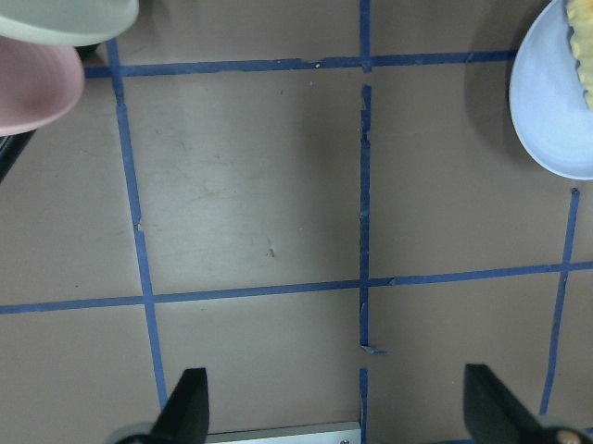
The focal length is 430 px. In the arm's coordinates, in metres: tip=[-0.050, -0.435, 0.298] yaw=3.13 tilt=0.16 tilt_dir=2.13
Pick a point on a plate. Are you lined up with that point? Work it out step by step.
Plate: pixel (552, 117)
Where the gripper would land: (287, 207)
Offset right in the picture ≈ 0.281 m
Offset up in the picture ≈ 0.088 m
Picture right, in the arm's axes = (cos(yaw), sin(yaw)) = (cos(3.13), sin(3.13)) = (-1.000, 0.012)
Picture up, in the arm's axes = (-sin(yaw), cos(yaw)) = (-0.012, -1.000)
Move = offset right × picture right + offset up × picture up = 0.281 × (-1.000, 0.012) + 0.088 × (-0.012, -1.000) = (-0.282, -0.085) m
Target = tip + move = (-0.050, -0.435) + (-0.282, -0.085) = (-0.332, -0.520) m
Distance to move = √((-0.282)² + (-0.085)²) = 0.295 m
Lined up (within 0.02 m)? 0.295 ≥ 0.02, so no
